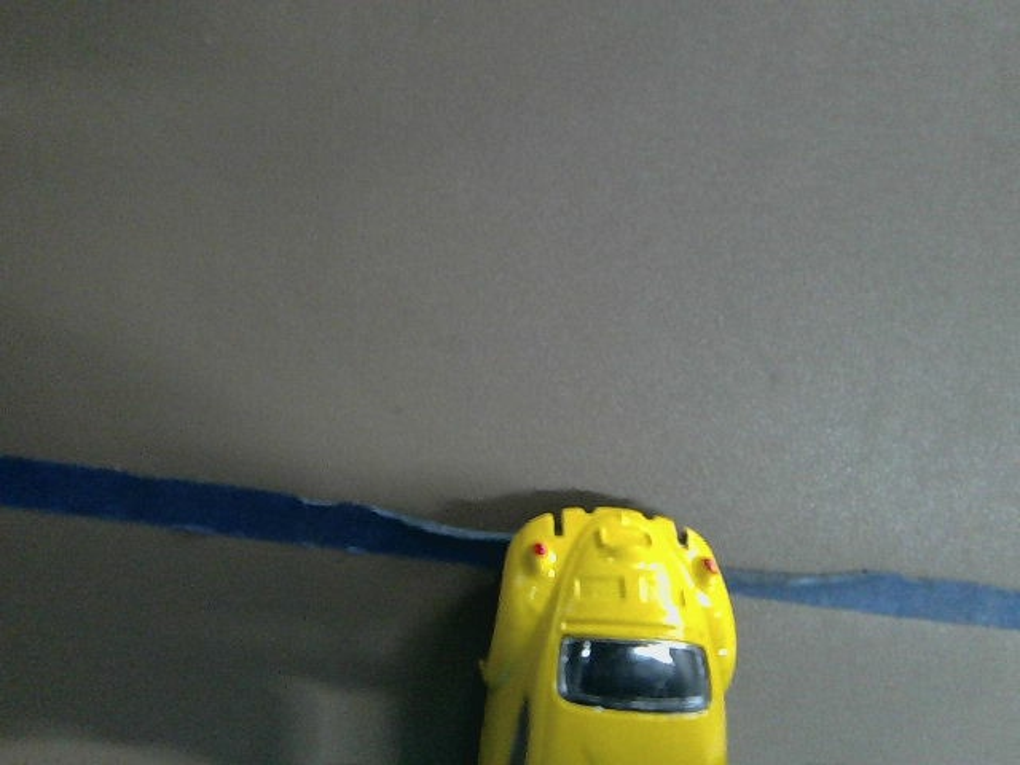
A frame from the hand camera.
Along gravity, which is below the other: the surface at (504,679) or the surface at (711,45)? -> surface at (711,45)
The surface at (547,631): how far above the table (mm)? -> 29
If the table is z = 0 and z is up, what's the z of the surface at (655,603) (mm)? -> 29
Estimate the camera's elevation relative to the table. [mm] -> 149
